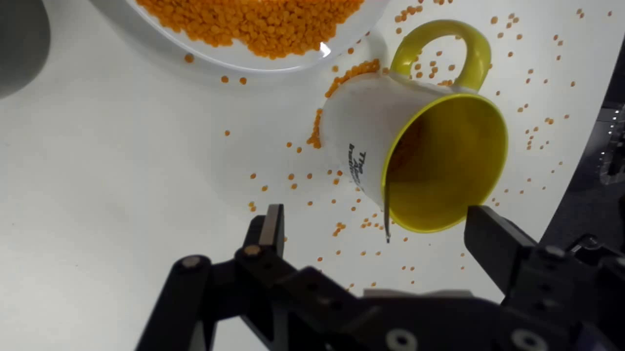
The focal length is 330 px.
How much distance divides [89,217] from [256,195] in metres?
0.11

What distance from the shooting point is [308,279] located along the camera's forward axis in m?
0.09

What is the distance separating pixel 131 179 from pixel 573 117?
414 millimetres

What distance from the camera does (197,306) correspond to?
0.09 m

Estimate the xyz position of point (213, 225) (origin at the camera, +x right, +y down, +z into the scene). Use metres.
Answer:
(-0.071, 0.039, 0.252)

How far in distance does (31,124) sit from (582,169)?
1830 mm

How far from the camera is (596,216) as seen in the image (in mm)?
1747

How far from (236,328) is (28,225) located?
0.587 feet

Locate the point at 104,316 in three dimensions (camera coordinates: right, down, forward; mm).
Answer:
(-152, 106, 249)

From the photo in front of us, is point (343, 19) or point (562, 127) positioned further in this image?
point (562, 127)

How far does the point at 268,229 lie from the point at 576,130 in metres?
0.38

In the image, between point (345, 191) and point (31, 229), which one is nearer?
point (31, 229)

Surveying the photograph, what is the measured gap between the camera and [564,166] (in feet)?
1.22

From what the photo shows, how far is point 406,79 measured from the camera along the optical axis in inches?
8.51

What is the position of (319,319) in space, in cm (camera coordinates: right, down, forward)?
(0.3, 3.4, 7.8)

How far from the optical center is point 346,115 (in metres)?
0.21

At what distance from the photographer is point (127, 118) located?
8.05 inches

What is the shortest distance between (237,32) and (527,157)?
31.4cm

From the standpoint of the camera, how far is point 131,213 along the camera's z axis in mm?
227

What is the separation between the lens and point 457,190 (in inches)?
8.41

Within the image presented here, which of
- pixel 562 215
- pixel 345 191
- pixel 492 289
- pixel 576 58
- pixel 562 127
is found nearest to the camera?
pixel 345 191

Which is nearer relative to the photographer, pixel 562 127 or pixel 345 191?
pixel 345 191

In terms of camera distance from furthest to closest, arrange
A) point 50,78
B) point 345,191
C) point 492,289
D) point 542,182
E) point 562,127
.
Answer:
1. point 492,289
2. point 542,182
3. point 562,127
4. point 345,191
5. point 50,78
